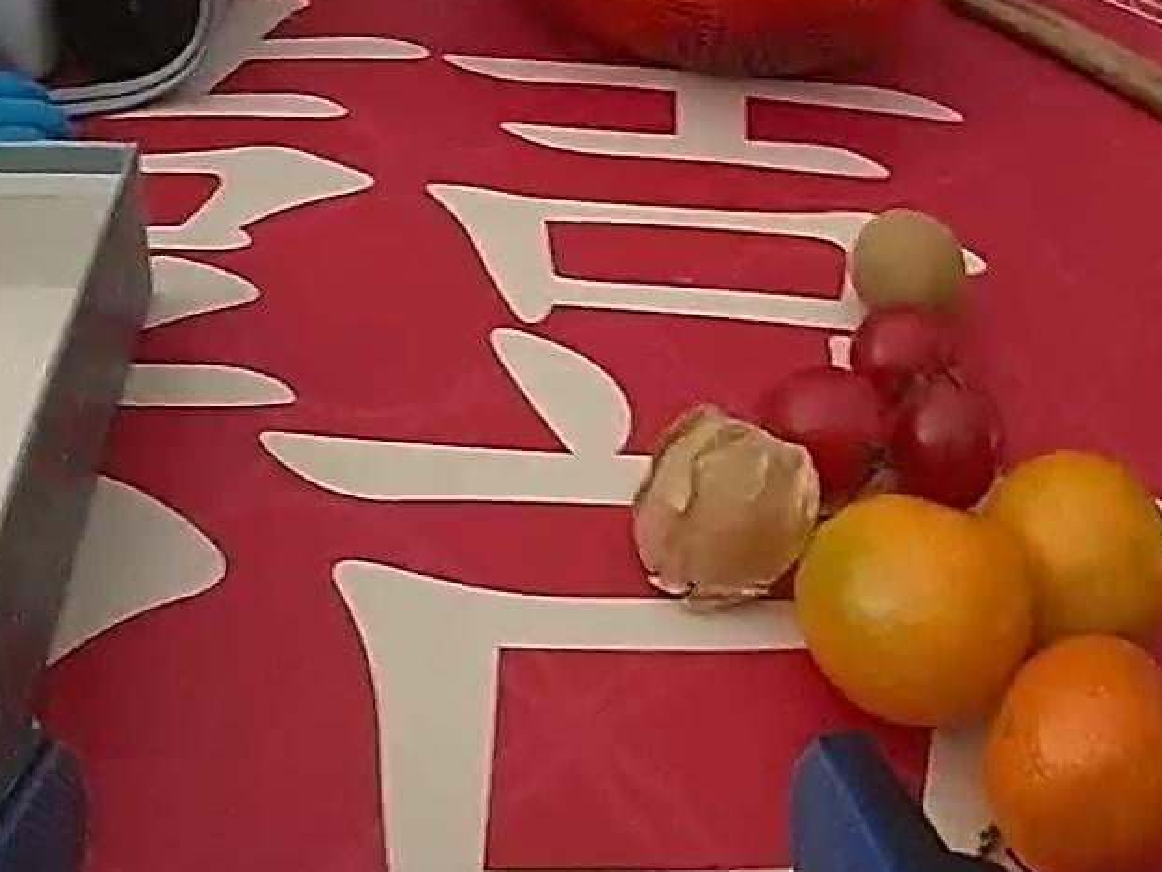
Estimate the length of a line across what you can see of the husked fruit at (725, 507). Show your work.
Physical span ≈ 3.0 cm
Edges: (681, 597), (767, 426)
Span in pixels = √((767 − 681)² + (597 − 426)²) = 191 px
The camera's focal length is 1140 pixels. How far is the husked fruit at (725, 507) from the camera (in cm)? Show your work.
Depth = focal length × physical span ÷ span in pixels = 1140 × 3.0 ÷ 191 = 17.9 cm
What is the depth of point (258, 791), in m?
0.158
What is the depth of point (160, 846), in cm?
15.1
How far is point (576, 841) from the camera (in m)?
0.153
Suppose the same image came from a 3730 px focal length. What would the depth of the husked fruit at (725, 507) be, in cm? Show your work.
Depth = focal length × physical span ÷ span in pixels = 3730 × 3.0 ÷ 191 = 58.6 cm
